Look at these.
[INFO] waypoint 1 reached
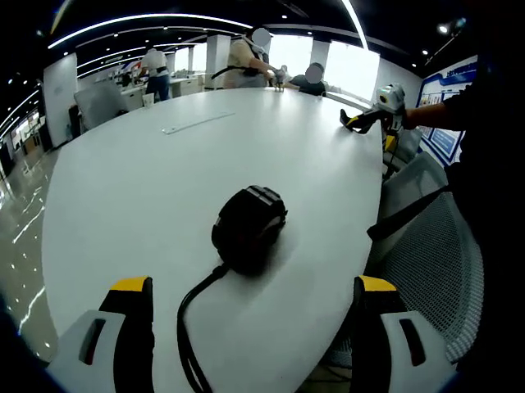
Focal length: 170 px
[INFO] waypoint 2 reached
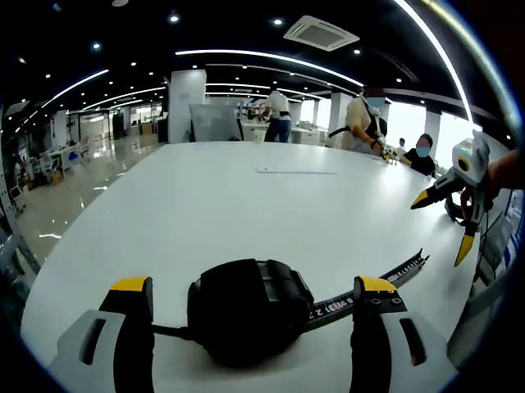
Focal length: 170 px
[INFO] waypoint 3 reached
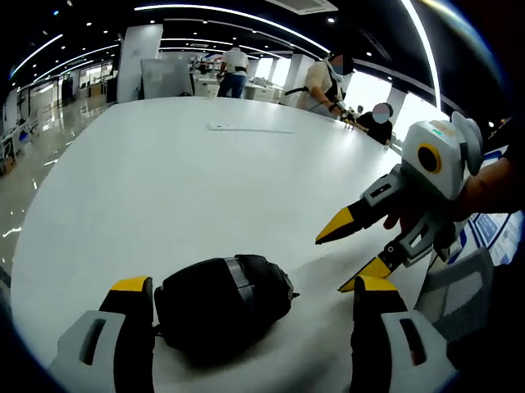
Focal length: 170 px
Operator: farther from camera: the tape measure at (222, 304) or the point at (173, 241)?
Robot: the point at (173, 241)
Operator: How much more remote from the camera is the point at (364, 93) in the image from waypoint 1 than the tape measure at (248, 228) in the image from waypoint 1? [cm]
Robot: 344.8 centimetres
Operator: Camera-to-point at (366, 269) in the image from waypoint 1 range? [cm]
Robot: 22.7 centimetres
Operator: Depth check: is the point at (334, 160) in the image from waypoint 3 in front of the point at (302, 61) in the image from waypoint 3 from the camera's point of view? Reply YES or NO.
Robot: YES
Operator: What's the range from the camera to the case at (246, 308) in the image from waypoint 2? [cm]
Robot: 7.5 centimetres
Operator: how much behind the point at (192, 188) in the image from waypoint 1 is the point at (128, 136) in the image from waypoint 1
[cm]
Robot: 16.8 centimetres
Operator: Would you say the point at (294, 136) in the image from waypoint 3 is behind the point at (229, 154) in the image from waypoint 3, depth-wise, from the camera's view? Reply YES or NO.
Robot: YES
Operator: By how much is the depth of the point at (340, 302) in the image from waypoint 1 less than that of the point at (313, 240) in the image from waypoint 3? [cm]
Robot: 5.2 centimetres
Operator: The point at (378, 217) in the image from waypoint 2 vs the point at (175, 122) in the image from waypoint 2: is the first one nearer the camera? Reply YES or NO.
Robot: YES
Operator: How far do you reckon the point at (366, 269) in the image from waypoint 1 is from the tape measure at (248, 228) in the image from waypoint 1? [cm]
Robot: 21.7 centimetres
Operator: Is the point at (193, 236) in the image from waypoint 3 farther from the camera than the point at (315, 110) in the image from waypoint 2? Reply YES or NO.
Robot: NO
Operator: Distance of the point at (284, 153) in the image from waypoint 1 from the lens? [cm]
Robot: 43.0 centimetres
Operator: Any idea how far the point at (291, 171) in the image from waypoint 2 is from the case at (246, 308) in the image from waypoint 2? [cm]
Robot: 53.8 centimetres
